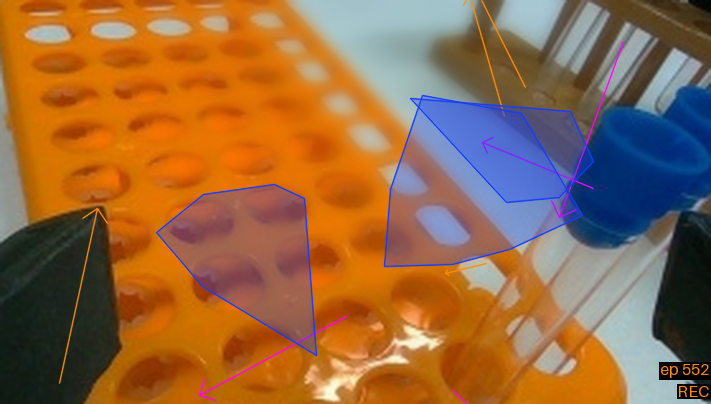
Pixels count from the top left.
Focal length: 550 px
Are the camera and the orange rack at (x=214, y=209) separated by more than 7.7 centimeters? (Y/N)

Y

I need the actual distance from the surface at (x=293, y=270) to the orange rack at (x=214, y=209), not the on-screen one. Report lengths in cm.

3.0

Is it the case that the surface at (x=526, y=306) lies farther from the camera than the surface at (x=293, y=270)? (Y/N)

N

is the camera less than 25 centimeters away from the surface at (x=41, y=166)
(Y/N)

Y

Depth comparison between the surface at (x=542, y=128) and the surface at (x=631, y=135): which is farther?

surface at (x=542, y=128)

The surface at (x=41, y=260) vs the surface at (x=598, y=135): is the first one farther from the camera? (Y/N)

N

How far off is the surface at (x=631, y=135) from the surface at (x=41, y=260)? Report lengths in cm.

8.5

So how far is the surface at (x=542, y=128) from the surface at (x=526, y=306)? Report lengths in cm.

21.0

